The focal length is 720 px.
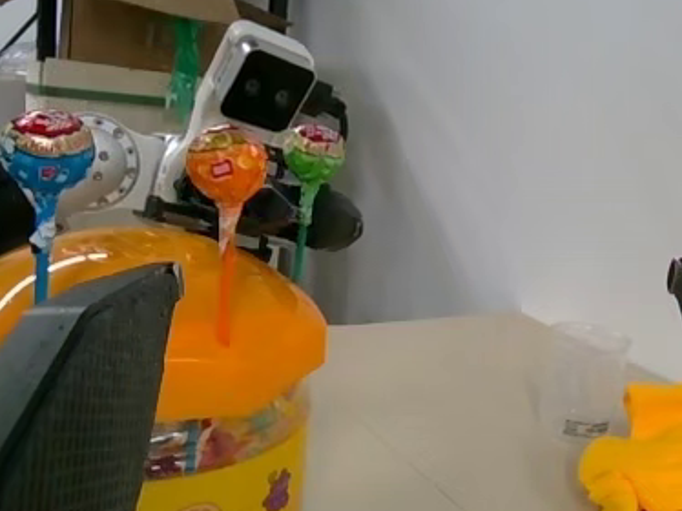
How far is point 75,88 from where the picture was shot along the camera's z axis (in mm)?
1105

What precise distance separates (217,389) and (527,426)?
1.548 feet

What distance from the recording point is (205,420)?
9.59 inches

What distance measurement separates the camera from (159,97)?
116.0 cm

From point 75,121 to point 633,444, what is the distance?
0.465 metres

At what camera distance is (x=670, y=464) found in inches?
19.19

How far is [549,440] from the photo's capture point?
0.621 m

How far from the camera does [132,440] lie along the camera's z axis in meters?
0.085

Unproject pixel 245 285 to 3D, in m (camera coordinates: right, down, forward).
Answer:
(-0.035, 0.011, 0.265)

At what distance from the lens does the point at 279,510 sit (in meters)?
0.272

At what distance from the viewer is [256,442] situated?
0.255 m

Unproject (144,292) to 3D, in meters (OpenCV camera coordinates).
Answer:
(-0.025, 0.005, 0.092)

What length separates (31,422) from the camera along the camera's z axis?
63 mm

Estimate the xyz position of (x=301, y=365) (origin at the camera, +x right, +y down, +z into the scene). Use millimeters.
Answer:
(-14, 40, 266)
